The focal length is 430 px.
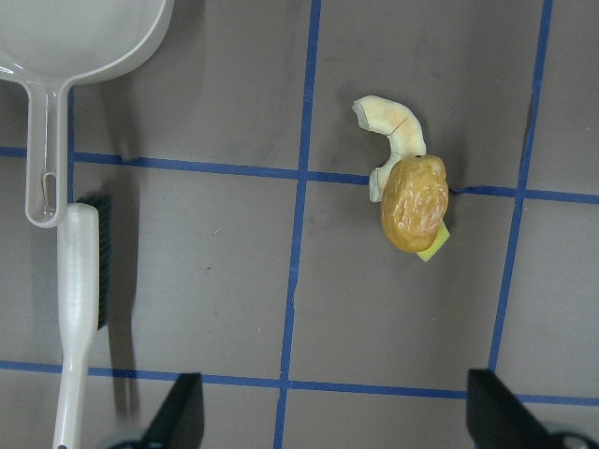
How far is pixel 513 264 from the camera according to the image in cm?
47.9

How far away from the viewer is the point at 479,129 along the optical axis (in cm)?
45.5

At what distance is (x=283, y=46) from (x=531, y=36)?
0.831ft

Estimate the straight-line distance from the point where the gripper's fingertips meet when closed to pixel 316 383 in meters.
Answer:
0.354

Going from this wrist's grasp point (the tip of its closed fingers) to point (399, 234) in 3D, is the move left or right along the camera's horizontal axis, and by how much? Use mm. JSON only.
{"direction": "right", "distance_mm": 78}

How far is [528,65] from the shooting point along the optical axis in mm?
446

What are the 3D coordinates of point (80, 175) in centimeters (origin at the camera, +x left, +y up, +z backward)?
(22.9, 5.3, -45.0)

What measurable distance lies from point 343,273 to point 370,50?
23.3cm

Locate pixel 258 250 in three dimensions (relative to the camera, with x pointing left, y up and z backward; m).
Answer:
(0.045, -0.026, -0.467)

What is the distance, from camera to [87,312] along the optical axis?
415 millimetres

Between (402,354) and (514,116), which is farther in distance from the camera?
(402,354)

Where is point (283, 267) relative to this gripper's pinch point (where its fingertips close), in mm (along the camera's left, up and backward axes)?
(31, 12, -311)

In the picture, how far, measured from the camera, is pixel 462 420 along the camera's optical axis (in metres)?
0.506

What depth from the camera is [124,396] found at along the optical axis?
0.488 metres

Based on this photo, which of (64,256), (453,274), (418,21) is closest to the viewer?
(64,256)

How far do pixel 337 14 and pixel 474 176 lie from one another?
8.61 inches

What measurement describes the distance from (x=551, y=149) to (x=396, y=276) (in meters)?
0.212

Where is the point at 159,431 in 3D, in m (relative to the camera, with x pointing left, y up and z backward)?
(0.036, -0.053, -0.111)

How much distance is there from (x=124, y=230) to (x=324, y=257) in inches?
8.46

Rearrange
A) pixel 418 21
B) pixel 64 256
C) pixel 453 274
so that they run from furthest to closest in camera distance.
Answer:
pixel 453 274, pixel 418 21, pixel 64 256

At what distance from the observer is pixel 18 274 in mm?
464

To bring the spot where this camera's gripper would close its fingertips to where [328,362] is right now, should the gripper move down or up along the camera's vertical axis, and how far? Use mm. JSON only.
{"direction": "down", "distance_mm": 96}

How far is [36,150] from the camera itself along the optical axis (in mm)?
366

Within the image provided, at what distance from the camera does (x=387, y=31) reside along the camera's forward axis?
1.435 feet

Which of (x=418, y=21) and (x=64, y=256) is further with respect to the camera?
(x=418, y=21)

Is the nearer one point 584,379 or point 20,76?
point 20,76

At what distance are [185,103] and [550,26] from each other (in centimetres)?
38.0
